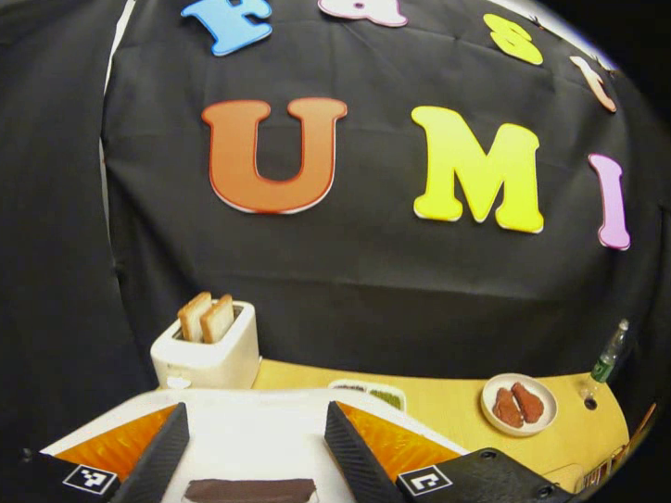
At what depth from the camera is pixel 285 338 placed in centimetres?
64.9

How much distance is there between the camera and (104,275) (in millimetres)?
560

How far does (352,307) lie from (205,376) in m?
0.380

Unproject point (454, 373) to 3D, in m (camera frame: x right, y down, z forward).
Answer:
(0.328, 0.341, 0.669)

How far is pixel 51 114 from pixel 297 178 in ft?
2.038

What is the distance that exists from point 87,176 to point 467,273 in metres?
0.912

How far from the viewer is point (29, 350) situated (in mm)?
353

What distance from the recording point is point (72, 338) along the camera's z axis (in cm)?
47.0

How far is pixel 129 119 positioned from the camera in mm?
536

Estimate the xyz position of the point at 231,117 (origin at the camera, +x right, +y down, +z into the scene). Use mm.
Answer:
(-206, -341, 559)

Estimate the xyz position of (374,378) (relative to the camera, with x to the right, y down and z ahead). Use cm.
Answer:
(9.2, 28.8, 55.2)

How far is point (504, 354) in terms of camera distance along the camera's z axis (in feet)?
2.118

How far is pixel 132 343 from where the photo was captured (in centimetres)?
63.4

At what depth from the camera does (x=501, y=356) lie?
0.648 m

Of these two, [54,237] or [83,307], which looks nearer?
[54,237]

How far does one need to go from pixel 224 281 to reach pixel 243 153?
0.323 metres

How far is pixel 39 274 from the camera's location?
398mm

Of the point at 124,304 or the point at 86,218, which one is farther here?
the point at 124,304

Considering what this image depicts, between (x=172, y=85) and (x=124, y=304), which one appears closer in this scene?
(x=172, y=85)

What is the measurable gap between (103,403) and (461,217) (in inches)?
41.60

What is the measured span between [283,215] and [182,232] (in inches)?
9.25
